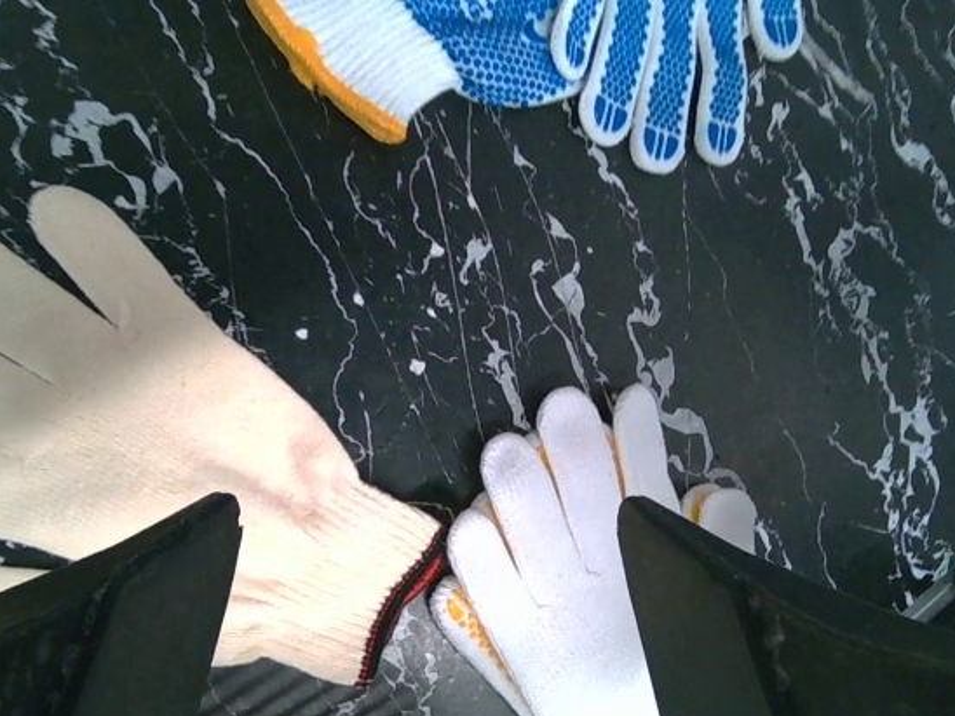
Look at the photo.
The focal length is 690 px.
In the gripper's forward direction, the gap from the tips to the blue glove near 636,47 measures 24.5 cm.
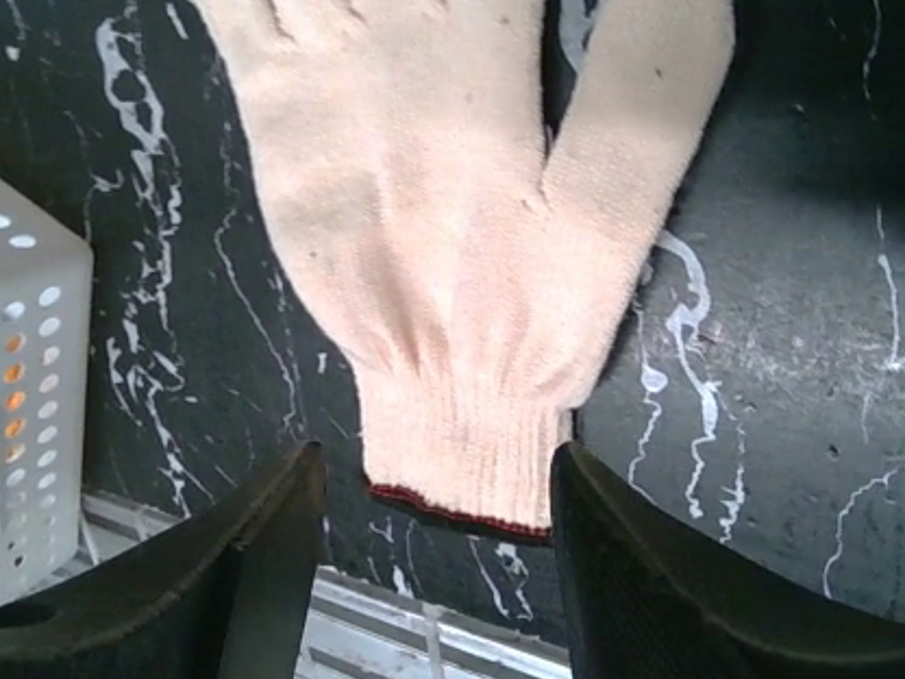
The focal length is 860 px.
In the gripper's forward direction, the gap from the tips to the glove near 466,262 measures 8.0 cm.
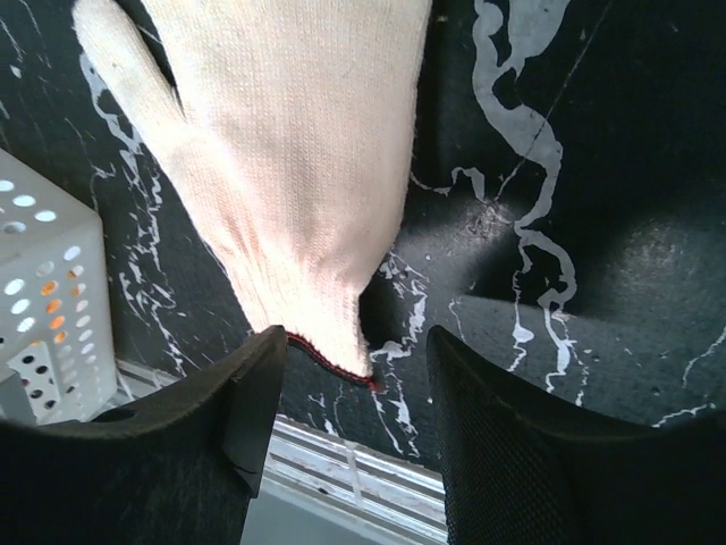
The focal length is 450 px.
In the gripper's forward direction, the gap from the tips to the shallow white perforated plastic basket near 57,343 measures 5.6 cm.
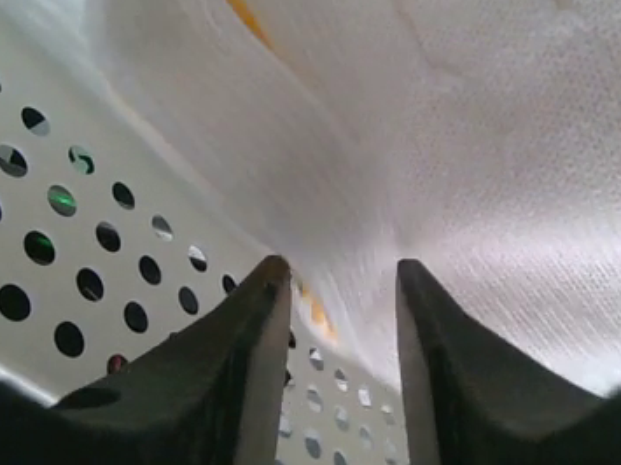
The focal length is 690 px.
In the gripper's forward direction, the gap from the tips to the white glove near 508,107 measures 2.3 cm.
